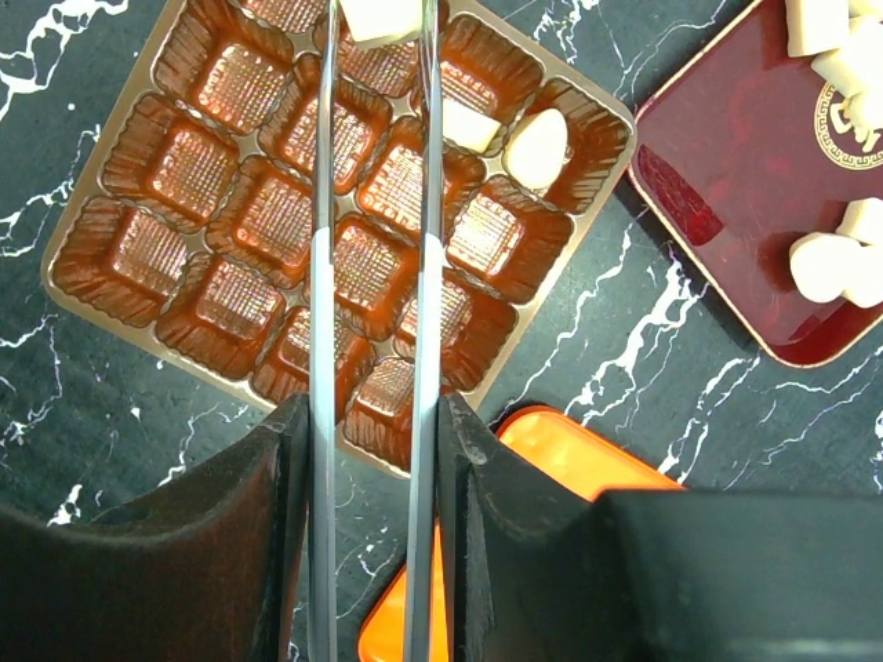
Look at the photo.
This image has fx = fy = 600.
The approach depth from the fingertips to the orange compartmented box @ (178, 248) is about 12.9 cm.
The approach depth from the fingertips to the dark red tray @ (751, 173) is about 17.5 cm.
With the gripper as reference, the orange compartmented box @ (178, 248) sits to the left.
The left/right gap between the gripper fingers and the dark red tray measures 18.7 cm to the right.
